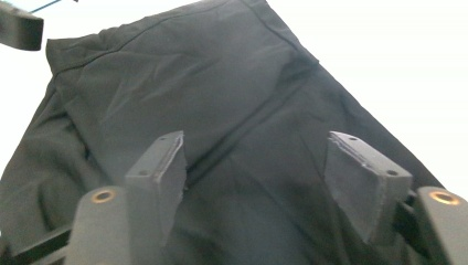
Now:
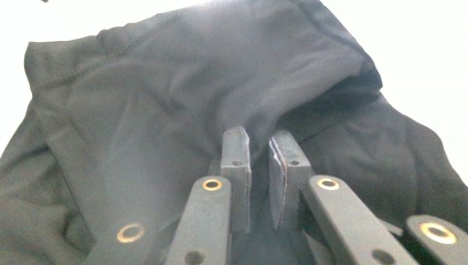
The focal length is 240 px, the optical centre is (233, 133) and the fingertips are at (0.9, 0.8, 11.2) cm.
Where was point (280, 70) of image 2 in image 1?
[236, 59]
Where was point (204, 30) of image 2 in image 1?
[181, 30]
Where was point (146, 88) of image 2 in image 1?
[135, 72]
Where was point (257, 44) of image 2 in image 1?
[220, 41]
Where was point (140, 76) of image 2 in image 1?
[132, 64]
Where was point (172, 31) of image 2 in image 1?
[156, 31]
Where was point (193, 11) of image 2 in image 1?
[173, 14]
